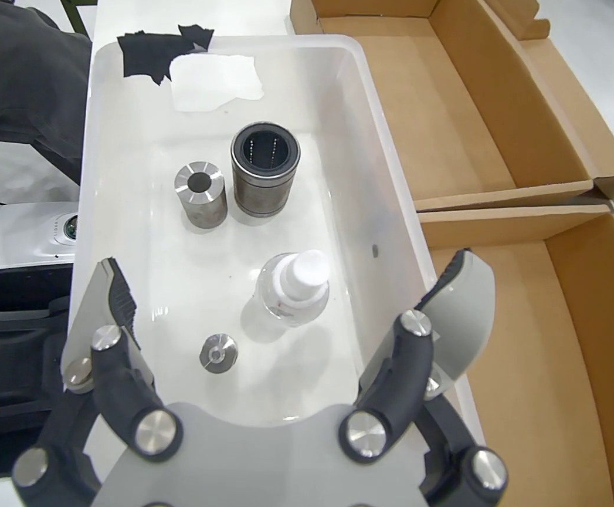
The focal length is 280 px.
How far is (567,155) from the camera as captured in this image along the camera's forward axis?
0.894ft

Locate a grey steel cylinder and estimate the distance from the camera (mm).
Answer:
(200, 192), 203 mm

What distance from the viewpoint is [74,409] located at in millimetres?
70

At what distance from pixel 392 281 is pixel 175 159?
23.0cm

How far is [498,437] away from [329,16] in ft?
1.642

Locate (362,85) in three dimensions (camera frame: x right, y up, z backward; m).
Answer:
(0.041, 0.124, -0.204)

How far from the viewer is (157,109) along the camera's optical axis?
0.226 meters

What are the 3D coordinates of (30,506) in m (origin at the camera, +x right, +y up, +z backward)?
(-0.061, -0.057, -0.051)

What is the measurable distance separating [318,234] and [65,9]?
31.67 inches

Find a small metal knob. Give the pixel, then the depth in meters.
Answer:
[219, 351], 0.178 meters

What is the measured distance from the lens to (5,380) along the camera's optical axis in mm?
407

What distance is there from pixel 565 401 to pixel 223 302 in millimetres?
327

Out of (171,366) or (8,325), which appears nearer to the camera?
(171,366)

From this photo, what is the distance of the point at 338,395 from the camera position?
9.17 inches

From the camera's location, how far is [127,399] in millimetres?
65

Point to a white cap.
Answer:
[295, 292]

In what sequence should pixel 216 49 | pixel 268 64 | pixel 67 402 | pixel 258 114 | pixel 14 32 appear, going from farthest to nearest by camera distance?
pixel 14 32 > pixel 258 114 > pixel 268 64 > pixel 216 49 > pixel 67 402

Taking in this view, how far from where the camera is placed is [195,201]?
20.1 centimetres

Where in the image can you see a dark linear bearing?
(265, 168)

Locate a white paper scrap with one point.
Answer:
[217, 84]

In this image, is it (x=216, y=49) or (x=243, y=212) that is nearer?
(x=216, y=49)

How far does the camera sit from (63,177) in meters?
0.786
